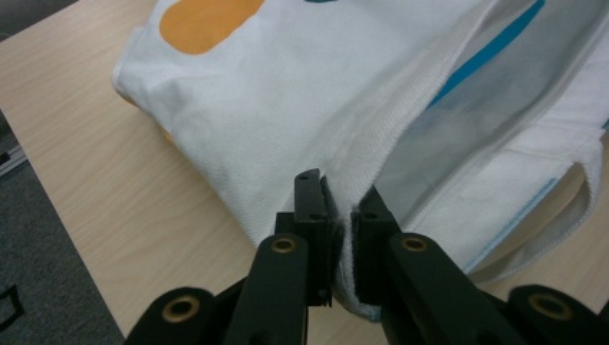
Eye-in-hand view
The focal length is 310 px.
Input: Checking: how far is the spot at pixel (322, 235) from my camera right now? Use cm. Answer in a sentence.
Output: The range from the camera to the spot at pixel (322, 235) is 8.0 centimetres.
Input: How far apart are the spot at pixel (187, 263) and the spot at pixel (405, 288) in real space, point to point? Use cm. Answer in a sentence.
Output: The actual distance between the spot at pixel (187, 263) and the spot at pixel (405, 288) is close to 21.4 centimetres.
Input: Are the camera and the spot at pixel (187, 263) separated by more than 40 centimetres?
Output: No.
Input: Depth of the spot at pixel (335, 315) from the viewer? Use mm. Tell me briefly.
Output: The spot at pixel (335, 315) sits 211 millimetres from the camera.
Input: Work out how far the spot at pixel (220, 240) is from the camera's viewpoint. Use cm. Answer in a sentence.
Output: The range from the camera to the spot at pixel (220, 240) is 24.5 centimetres.
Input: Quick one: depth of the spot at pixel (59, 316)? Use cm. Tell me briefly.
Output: The spot at pixel (59, 316) sits 93.2 centimetres from the camera.
